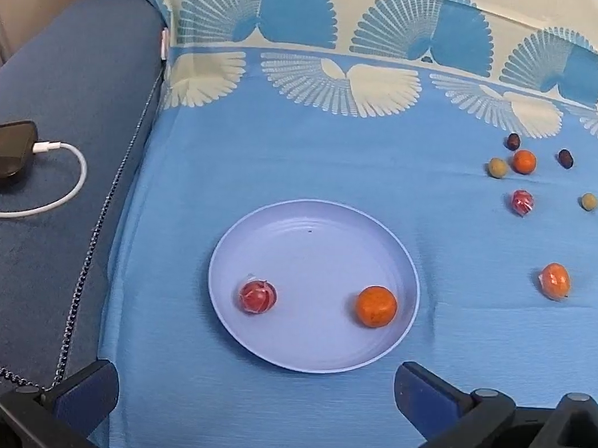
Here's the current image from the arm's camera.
For this photo, is the blue cloth seen at (x=203, y=410) or the plate closer to the camera? blue cloth
Tell me if the orange fruit seen at (x=374, y=307) would slide into a 18 millimeters opening without touching the sides. No.
How far is the red fruit seen at (x=257, y=296) away from the orange fruit seen at (x=374, y=307)? Report lengths in millimeters. Digits only. 104
Would the plate make it through a 100 millimeters-wide passage? No.
